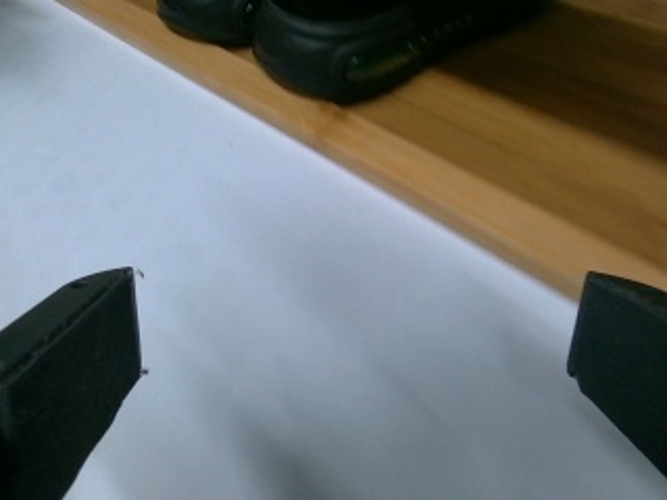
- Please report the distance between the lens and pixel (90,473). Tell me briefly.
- It's 12.3 centimetres away.
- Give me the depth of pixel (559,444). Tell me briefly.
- Around 12.4 centimetres.
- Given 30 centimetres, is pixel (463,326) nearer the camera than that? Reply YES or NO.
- YES
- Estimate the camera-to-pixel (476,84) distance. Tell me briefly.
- Looks like 21.0 centimetres.
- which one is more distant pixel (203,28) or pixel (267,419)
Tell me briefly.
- That would be pixel (203,28).
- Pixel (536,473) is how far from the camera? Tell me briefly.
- 12.0 centimetres or so.
